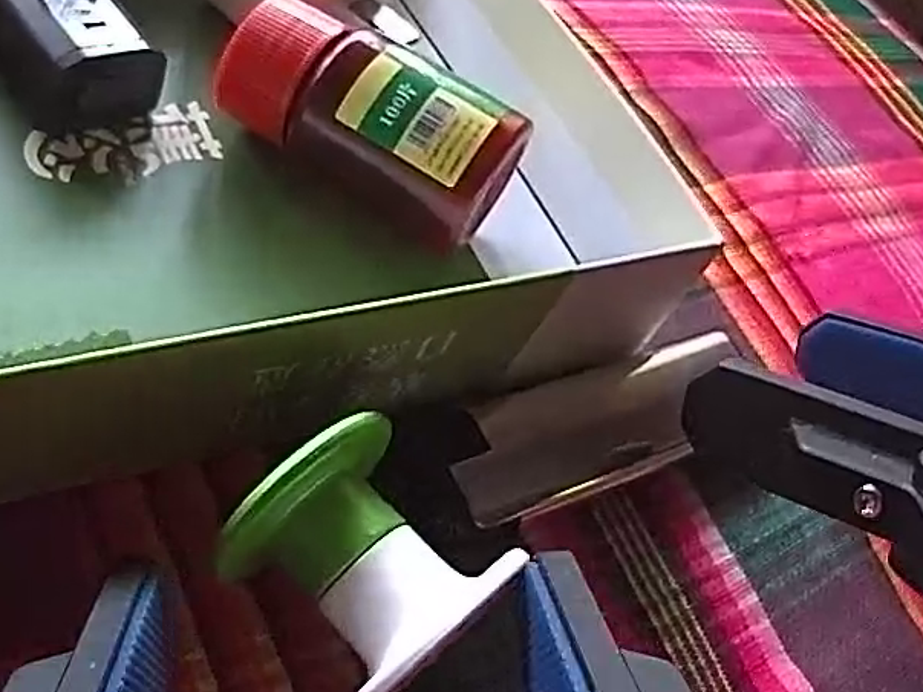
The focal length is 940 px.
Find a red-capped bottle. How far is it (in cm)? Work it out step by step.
Pixel: (343, 98)
Edge pixels: (326, 179), (405, 50)
Span in the image = √((405 - 326)² + (179 - 50)²) = 151 px
Physical span ≈ 2.8 cm
Distance = focal length · physical span / span in the image = 940 · 2.8 / 151 = 17.4 cm
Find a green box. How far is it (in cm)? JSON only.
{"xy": [54, 313], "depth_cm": 15.6}
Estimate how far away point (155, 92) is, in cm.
18.5
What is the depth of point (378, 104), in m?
0.164
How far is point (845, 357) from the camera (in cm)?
17.6
